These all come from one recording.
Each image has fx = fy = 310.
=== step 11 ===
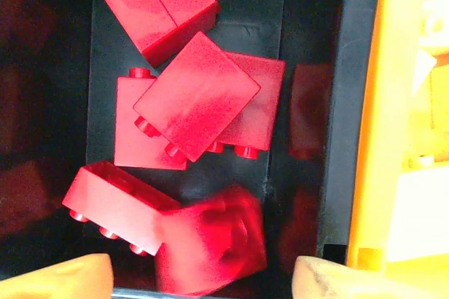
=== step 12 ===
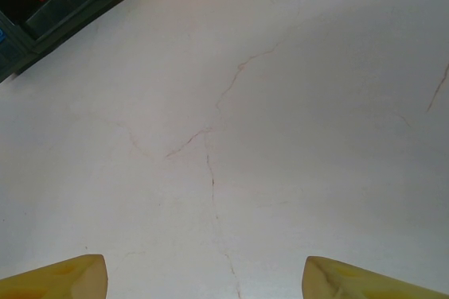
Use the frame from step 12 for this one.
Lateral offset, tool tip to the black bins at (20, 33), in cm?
left by 16.8 centimeters
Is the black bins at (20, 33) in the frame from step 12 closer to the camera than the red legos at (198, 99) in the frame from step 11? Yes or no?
no
